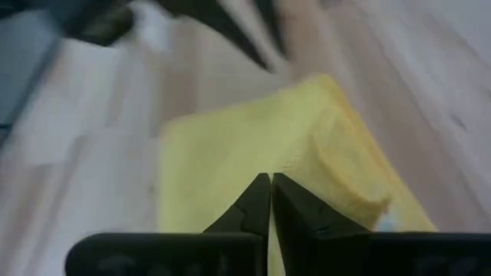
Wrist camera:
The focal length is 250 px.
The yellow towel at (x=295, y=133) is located 7.8 cm from the end effector's fingertips.
